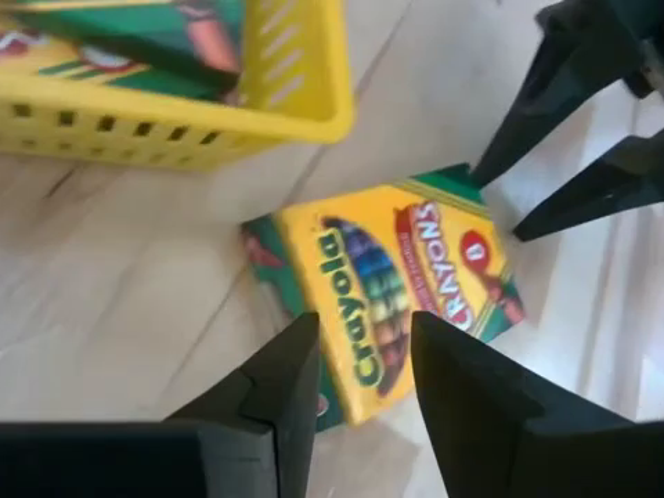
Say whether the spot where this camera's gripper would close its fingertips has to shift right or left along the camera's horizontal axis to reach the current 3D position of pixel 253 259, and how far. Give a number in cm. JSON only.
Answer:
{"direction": "left", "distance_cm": 3.4}

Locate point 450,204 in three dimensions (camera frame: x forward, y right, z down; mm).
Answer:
(179, 47, -18)

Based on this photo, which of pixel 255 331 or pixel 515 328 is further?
pixel 515 328

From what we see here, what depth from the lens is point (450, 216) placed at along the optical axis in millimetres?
177

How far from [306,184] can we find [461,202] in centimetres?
6.7

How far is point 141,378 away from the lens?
0.12 meters

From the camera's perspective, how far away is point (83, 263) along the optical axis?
0.379 ft

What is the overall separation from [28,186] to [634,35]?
0.647ft

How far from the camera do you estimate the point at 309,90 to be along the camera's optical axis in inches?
4.81

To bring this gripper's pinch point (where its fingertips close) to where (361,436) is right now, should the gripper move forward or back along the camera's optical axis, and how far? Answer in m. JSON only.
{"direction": "forward", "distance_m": 0.038}

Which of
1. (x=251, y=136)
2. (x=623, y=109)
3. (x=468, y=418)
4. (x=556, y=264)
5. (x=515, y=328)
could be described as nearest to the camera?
(x=468, y=418)

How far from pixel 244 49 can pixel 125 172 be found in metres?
0.06

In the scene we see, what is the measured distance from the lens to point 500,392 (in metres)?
0.07

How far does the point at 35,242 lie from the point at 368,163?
11.3 centimetres

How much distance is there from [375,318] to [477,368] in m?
0.07

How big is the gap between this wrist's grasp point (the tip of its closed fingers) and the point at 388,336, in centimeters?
4.0

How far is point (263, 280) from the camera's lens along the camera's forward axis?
0.457ft

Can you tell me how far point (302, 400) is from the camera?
0.247 feet

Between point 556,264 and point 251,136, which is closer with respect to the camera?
point 251,136

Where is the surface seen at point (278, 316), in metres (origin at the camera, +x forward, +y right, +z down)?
(0.140, -0.017, 0.021)

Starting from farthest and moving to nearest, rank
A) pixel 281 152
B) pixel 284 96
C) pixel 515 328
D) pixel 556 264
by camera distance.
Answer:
1. pixel 556 264
2. pixel 515 328
3. pixel 281 152
4. pixel 284 96

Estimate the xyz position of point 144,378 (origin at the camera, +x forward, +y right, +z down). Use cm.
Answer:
(11.7, -5.0, 3.4)

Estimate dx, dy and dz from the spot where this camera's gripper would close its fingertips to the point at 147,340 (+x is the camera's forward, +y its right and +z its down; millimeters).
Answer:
(10, -59, 5)

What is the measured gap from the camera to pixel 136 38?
0.433 feet

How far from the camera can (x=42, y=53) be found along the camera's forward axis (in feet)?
0.40

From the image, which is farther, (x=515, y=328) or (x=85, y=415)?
(x=515, y=328)

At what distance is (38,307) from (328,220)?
84 mm
